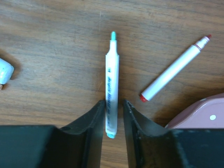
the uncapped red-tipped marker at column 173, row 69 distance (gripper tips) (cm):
7.0
